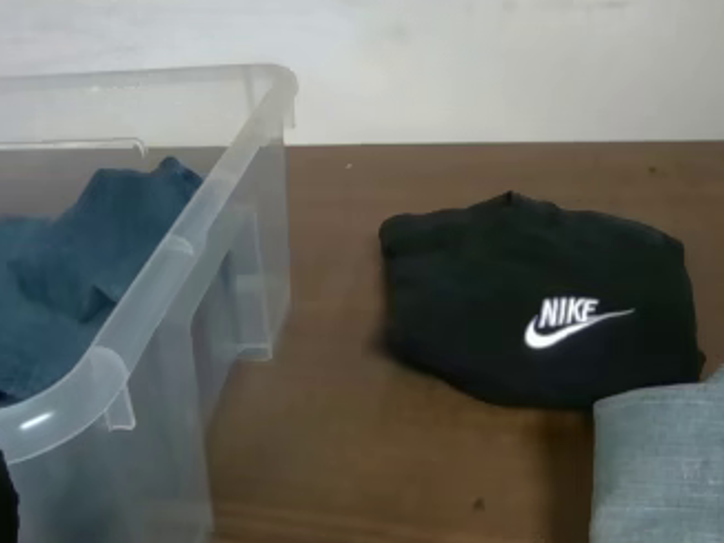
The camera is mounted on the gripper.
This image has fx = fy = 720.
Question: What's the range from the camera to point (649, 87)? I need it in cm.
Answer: 55.5

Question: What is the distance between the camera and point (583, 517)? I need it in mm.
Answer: 297

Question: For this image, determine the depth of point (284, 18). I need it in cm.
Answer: 56.8

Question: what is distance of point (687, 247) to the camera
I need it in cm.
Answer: 45.3

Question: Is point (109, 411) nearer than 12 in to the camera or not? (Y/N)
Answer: Y.

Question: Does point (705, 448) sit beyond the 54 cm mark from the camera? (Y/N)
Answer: N.

